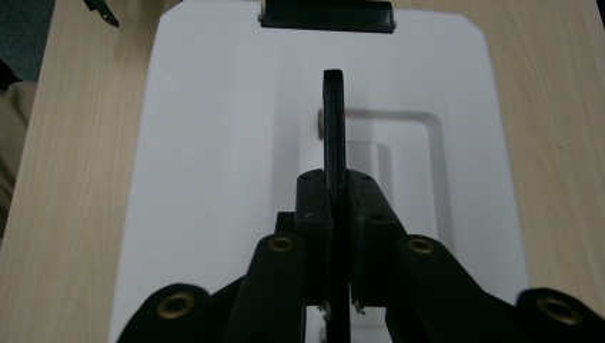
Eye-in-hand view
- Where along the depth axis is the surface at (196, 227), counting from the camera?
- 0.122m or so.
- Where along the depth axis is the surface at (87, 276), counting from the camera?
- 0.256m or so.
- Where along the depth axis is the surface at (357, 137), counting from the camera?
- 0.147m or so.
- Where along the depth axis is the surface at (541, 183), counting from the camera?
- 0.307m or so.
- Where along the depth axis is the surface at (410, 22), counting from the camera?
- 0.159m or so.
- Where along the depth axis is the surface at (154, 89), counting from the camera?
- 0.150m or so.
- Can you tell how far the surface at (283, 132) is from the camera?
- Roughly 0.139m.
